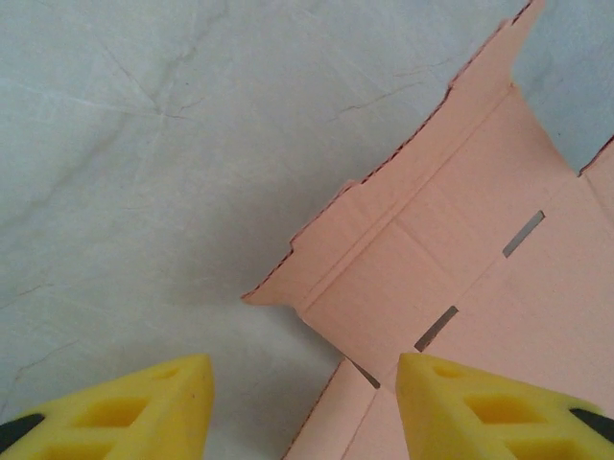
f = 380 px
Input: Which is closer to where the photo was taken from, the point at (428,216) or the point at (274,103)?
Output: point at (428,216)
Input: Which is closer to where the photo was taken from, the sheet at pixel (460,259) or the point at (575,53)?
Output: sheet at pixel (460,259)
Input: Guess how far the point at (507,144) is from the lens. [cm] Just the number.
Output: 11.3
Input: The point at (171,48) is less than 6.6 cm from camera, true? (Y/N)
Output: N
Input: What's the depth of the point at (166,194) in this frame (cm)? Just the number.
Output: 11.3
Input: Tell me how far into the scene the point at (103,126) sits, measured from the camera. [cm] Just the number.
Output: 10.6
